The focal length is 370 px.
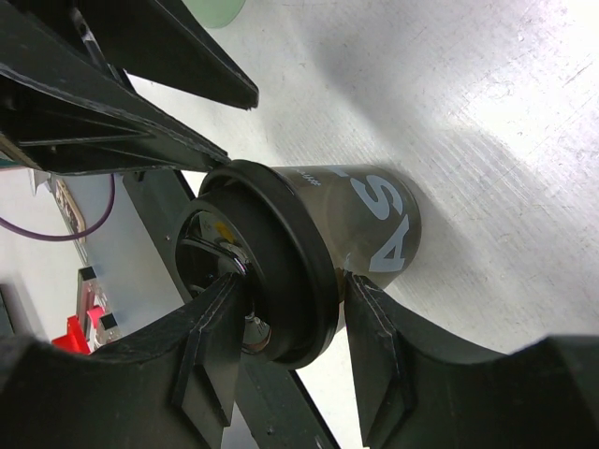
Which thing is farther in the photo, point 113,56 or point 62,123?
point 113,56

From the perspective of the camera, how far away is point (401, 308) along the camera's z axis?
105mm

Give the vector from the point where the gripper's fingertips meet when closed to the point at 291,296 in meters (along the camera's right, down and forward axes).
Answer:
(0.001, 0.006, -0.027)

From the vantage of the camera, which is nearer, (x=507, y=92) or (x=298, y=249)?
(x=298, y=249)

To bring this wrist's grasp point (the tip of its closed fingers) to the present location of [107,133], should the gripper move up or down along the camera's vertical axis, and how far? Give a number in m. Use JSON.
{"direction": "up", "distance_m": 0.053}

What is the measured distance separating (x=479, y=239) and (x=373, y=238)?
2.33 inches

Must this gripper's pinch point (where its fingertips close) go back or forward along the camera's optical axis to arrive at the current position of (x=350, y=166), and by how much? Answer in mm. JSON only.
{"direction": "forward", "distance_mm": 27}

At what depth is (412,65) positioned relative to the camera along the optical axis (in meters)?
0.18

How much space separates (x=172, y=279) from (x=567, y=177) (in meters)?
0.43

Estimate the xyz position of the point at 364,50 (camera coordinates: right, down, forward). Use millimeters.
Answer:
(35, -91, 194)

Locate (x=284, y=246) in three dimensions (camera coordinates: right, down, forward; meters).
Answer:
(-0.004, 0.008, 0.124)

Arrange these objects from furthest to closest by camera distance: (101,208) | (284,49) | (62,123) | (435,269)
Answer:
(101,208)
(284,49)
(435,269)
(62,123)

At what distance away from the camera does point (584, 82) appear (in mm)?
132

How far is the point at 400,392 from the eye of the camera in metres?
0.07

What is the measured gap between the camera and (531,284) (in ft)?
0.53

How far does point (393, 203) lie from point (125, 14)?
0.437 ft

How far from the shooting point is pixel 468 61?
0.519ft

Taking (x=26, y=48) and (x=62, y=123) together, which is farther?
(x=62, y=123)

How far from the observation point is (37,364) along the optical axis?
0.03 meters

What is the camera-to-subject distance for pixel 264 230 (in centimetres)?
12.4

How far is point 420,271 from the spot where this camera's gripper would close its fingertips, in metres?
0.09

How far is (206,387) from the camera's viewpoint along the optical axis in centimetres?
8.0

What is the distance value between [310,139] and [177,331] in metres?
0.17

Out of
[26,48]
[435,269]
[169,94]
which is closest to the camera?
[26,48]

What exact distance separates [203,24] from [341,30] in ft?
0.40

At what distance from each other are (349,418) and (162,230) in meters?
0.30

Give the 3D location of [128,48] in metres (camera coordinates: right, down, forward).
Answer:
(-0.072, -0.075, 0.156)
